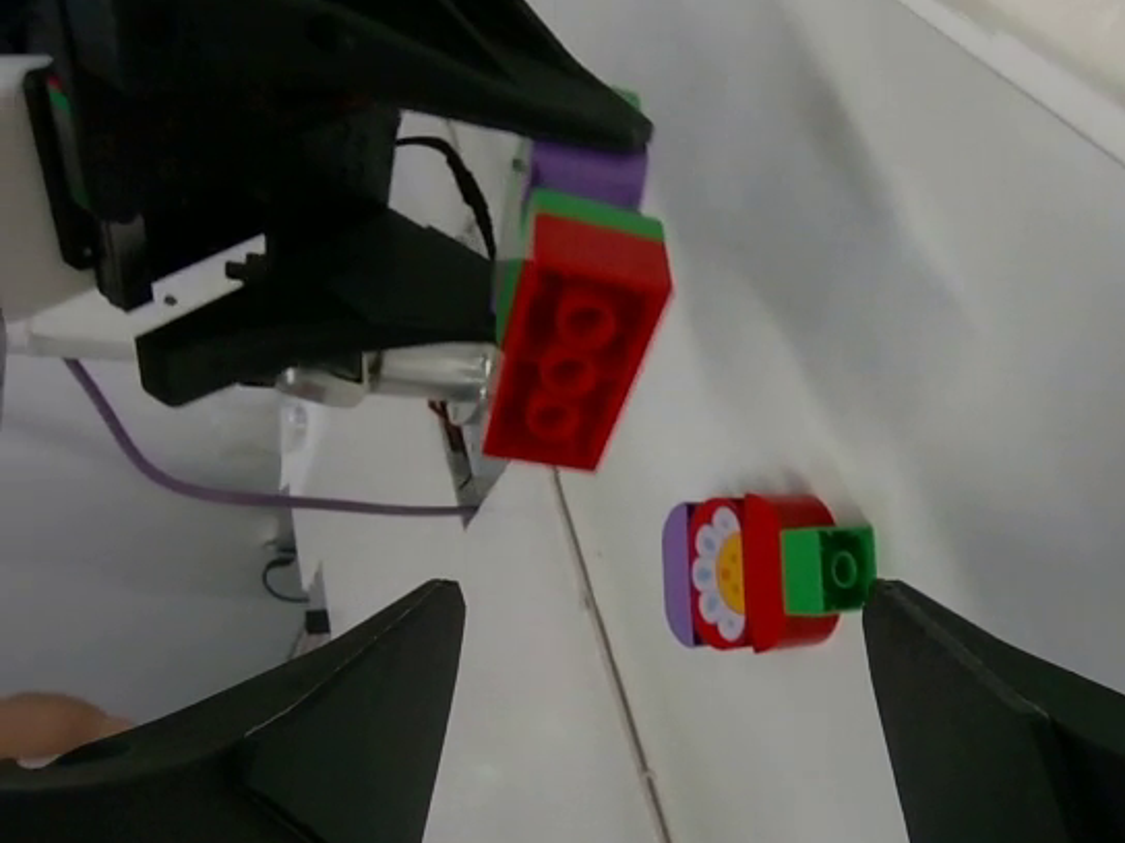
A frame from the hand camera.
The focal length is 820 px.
<question>Is the width of the attached green brick located at [830, 565] too great for fingers that open to 2 centimetres? Answer yes or no.</question>
<answer>Yes</answer>
<question>The purple brick located at [609, 178] stays put; if you carried the attached green brick located at [830, 565] there, would you move it right or left across the image?</question>
<answer>left</answer>
<question>In the image, should the purple brick located at [609, 178] move up or down to reach the attached green brick located at [830, 565]?</question>
<answer>down</answer>
